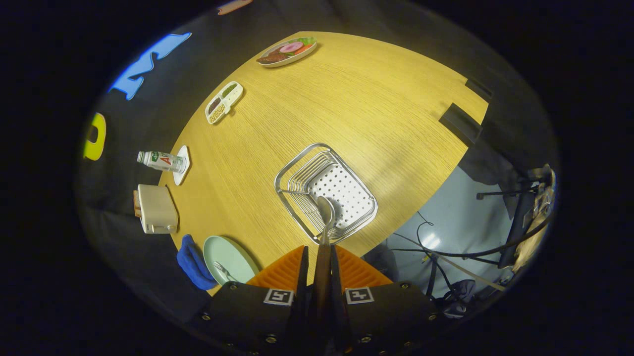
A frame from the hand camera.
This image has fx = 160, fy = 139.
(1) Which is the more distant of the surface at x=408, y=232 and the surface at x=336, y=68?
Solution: the surface at x=408, y=232
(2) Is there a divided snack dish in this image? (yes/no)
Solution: yes
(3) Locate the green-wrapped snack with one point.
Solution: not in frame
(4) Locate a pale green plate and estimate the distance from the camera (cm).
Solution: x=225, y=251, 30.7 cm
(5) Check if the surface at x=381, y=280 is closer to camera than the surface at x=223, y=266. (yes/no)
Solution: yes
